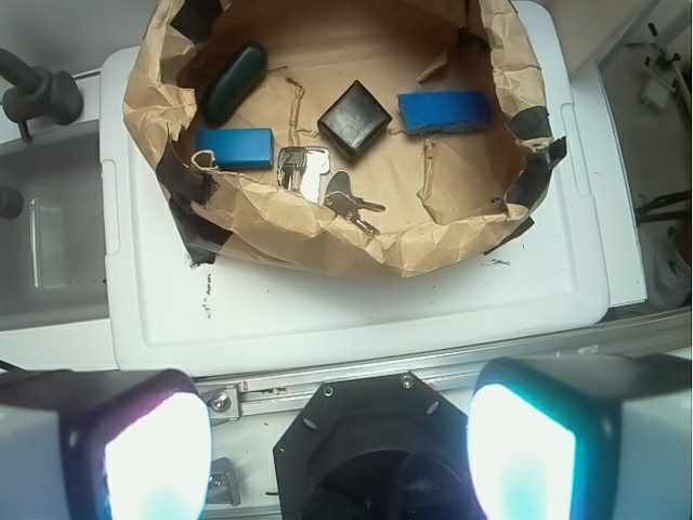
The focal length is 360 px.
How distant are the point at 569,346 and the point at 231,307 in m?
0.287

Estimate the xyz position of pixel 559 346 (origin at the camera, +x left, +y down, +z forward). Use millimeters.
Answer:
(-194, 68, 291)

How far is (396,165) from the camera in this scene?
305mm

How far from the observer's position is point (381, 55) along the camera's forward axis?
31.1cm

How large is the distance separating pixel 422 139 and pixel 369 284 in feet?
0.435

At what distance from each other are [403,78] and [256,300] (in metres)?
0.232

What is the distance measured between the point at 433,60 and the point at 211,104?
7.78 inches

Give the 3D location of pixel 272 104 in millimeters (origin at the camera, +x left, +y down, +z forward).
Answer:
(51, -144, 315)

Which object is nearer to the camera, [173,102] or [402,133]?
[173,102]

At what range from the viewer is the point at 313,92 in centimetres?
31.4

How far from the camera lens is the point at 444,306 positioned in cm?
29.6

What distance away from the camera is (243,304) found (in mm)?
299

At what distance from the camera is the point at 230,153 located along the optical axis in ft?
0.986

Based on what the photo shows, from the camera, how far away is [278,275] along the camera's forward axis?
0.985 ft

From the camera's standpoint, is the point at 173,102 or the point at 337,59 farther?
the point at 337,59

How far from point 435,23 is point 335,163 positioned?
0.482 ft

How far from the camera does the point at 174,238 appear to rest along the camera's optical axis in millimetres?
305

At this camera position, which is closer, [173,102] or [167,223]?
[173,102]

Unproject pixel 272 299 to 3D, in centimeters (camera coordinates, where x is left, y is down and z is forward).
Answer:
(4.8, 2.9, 29.9)

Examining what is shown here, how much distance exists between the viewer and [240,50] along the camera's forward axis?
0.299 meters

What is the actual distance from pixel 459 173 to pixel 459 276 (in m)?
0.087
